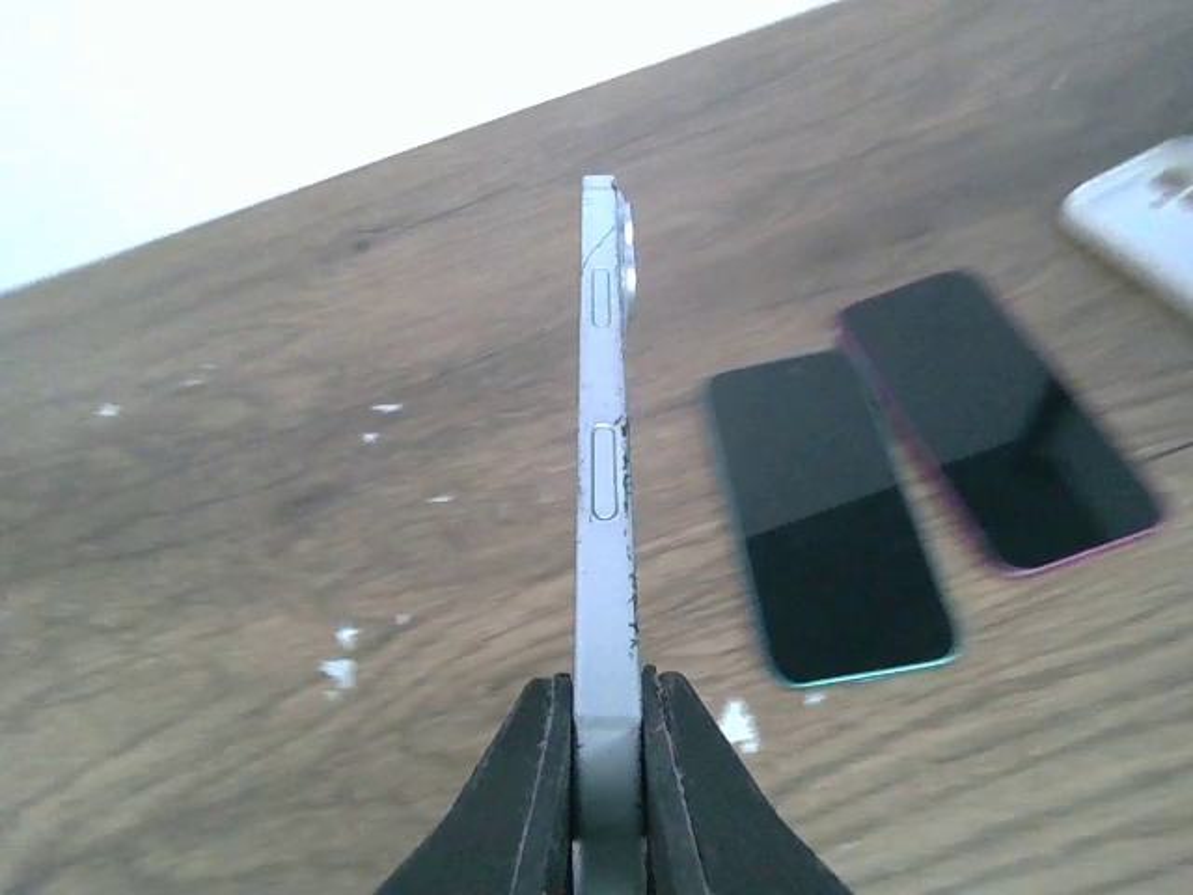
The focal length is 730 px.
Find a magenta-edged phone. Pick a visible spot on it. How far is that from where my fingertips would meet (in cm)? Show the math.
Where the fingertips would meet: pixel (608, 720), depth ~ 9.5 cm
Magenta-edged phone: pixel (1041, 485), depth ~ 28.3 cm
Forward = object depth - fingertip depth = 28.3 - 9.5 = 18.8 cm
Right of the fingertips ~ 17.0 cm
Down from the fingertips ~ -2.2 cm
Straight-line distance = sqrt(forward**2 + right**2 + down**2) = sqrt(18.8**2 + 17.0**2 + (-2.2)**2) = 25.4 cm
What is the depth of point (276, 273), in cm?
47.2
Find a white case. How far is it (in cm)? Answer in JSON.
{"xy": [1132, 213], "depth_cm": 35.3}
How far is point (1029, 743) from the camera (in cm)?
24.2
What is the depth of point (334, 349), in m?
0.42
